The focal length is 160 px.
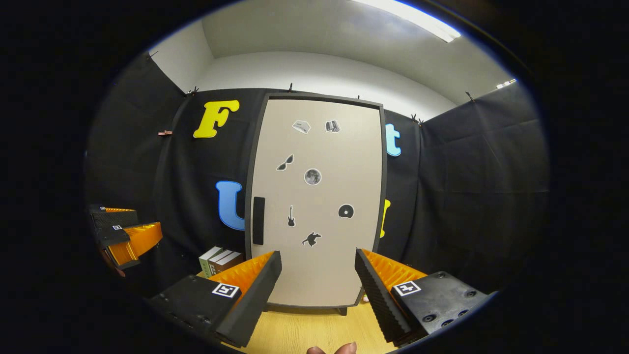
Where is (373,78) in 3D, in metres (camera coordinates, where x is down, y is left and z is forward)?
(-1.203, -0.598, 1.232)

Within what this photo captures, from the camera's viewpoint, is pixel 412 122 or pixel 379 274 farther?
pixel 412 122

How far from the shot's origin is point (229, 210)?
2.365 ft

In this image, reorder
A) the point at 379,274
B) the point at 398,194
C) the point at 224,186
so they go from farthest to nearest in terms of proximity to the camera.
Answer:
the point at 398,194 > the point at 224,186 > the point at 379,274

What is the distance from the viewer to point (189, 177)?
69.2cm

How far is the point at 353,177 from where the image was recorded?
409 millimetres

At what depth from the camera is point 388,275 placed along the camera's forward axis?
86mm

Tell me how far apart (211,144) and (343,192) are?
764 mm

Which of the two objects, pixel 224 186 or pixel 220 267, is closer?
pixel 220 267

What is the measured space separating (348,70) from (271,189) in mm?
1562

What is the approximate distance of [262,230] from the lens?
1.245 feet

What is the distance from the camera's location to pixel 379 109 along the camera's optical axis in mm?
433

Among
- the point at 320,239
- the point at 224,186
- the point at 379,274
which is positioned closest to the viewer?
the point at 379,274

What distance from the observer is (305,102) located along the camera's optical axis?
0.424m

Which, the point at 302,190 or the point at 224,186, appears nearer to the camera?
the point at 302,190

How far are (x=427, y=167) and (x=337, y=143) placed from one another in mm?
787

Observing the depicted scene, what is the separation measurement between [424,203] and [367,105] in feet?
2.603

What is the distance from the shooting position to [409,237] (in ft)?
2.921

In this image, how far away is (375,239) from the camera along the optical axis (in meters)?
0.394

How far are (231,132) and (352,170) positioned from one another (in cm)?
70.6

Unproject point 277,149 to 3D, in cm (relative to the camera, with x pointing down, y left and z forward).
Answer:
(-9.5, 10.0, 40.6)

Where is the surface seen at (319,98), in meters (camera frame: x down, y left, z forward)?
(-0.288, -0.013, 0.425)

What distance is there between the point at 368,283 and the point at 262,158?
1.282ft
